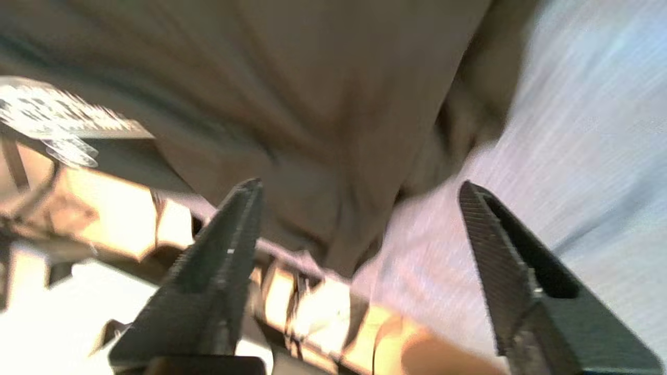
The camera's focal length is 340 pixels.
> At what distance from the camera does the spot at (94, 146) appear?
21.5 centimetres.
> What's the distance to the spot at (105, 140) from the camera position?
21.3 centimetres.
> In this picture, how far from the camera is the spot at (139, 124)?
19.9 centimetres.
> Tell me the distance from the camera to the spot at (177, 179).
22.4 centimetres.
> Could you estimate how far the spot at (248, 134) is from the camera?
19.7 centimetres.
> distance from camera to the spot at (355, 198)?
20.6 centimetres.
> Say the depth of the spot at (225, 133).
19.6 centimetres.
> What is the direct line distance between the spot at (139, 124) and the spot at (225, 133)?
5.3 centimetres.
